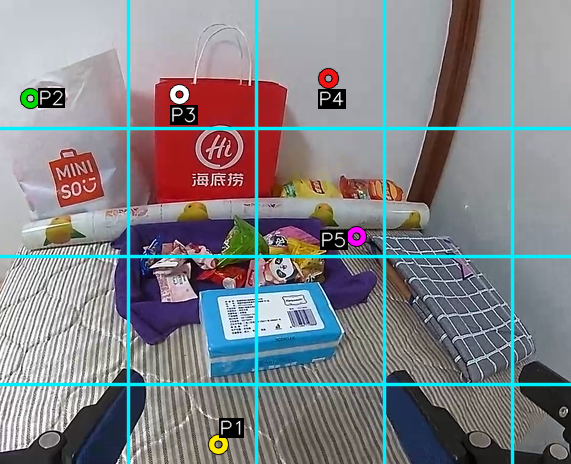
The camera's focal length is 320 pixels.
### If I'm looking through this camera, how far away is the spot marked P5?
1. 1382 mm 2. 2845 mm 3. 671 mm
3. 671 mm

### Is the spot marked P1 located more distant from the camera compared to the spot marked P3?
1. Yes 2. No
2. No

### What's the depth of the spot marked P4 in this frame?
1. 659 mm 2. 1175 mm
1. 659 mm

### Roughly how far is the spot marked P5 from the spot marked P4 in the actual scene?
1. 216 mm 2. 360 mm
2. 360 mm

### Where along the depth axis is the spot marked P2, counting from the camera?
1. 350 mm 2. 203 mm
1. 350 mm

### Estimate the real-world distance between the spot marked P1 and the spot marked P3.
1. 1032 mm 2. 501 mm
2. 501 mm

